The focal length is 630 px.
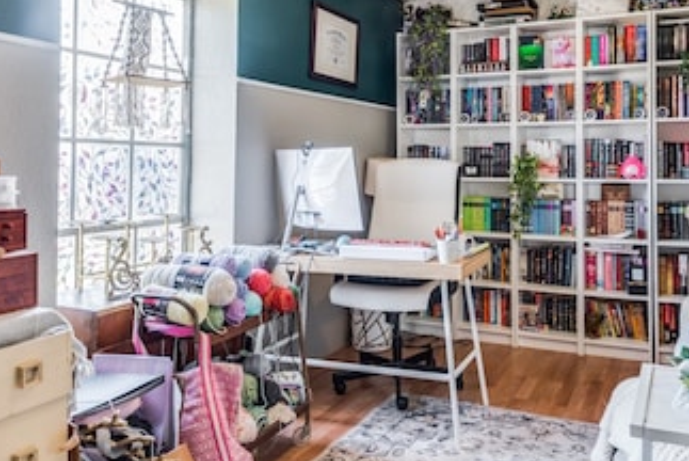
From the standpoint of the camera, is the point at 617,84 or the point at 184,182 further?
the point at 617,84

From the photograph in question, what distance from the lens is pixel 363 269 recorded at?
278 cm

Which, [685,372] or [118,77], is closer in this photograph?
[685,372]

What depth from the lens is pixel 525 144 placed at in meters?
4.11

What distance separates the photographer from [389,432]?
287 cm

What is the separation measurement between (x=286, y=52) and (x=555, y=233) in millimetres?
2030

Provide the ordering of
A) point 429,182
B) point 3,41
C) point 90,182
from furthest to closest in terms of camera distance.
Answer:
point 429,182 → point 90,182 → point 3,41

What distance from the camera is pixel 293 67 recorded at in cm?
338

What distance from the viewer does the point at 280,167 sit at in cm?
328

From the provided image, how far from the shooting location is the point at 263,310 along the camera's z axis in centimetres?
255

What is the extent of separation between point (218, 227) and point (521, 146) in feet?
7.05

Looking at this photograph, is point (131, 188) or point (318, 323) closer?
point (131, 188)

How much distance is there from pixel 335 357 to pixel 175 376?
1.82m

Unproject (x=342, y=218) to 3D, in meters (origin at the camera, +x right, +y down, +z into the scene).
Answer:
(0.00, -0.07, 3.09)

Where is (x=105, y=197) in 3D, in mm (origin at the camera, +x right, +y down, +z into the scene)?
(-956, -149, 2696)

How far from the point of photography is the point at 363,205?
4.16 metres

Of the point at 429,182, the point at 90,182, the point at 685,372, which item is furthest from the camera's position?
the point at 429,182

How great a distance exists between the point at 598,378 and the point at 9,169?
299 centimetres

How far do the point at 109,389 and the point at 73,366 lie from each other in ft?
0.94

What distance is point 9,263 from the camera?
1687 millimetres

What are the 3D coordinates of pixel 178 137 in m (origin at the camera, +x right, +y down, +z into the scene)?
(-0.77, -0.45, 3.04)

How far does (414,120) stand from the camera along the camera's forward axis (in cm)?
435

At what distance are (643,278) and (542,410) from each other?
124cm
